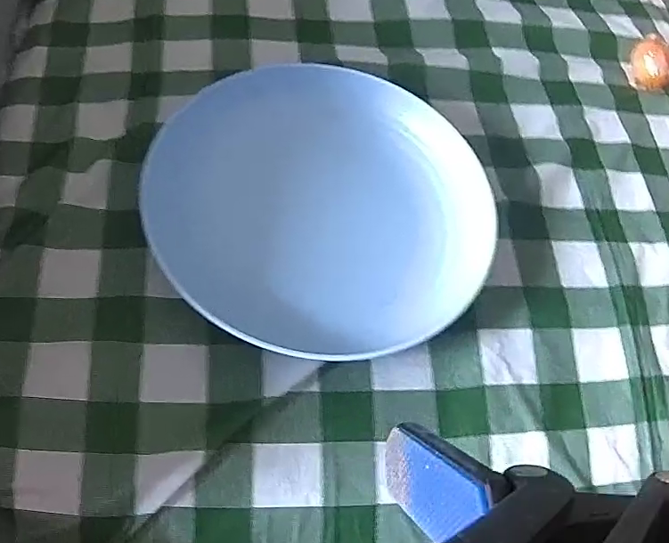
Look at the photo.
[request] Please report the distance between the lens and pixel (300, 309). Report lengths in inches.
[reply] around 13.6 inches
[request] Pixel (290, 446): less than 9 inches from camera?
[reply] no
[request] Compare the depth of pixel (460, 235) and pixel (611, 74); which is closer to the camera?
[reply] pixel (460, 235)
